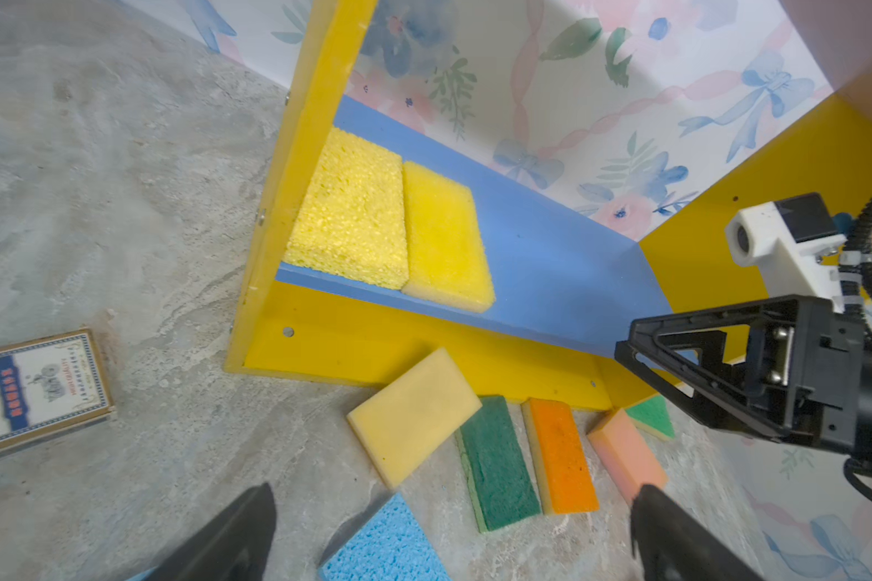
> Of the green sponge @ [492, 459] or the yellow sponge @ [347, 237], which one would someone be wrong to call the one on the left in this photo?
the green sponge
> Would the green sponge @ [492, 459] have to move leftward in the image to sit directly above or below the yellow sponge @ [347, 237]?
yes
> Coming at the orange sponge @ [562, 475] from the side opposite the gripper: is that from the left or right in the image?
right
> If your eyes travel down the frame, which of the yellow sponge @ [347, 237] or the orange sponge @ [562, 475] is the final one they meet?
the orange sponge
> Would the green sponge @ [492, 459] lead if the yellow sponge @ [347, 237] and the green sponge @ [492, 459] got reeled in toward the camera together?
no
